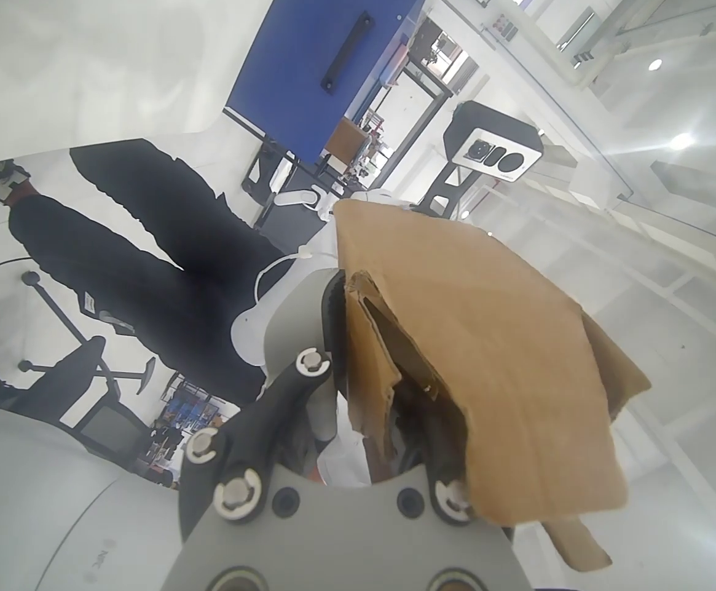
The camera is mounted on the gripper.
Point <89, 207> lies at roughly 47.3 inches from the camera.
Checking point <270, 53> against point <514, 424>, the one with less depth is point <514, 424>.
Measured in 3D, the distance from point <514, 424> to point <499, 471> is 0.5 inches.
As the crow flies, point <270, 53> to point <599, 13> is 280.1 inches.
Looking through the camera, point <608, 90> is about 196.1 inches away.
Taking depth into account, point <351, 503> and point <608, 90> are 300.5 inches apart.
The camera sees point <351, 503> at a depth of 2.3 inches.
